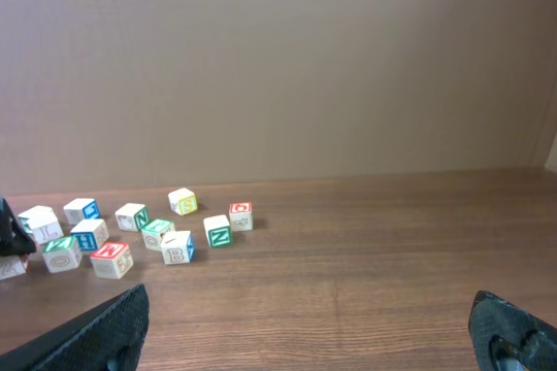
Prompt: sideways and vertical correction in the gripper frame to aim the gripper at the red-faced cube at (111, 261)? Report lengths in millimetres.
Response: left: 228mm, down: 167mm

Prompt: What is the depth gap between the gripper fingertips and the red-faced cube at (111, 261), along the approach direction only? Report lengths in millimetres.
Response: approx. 236mm

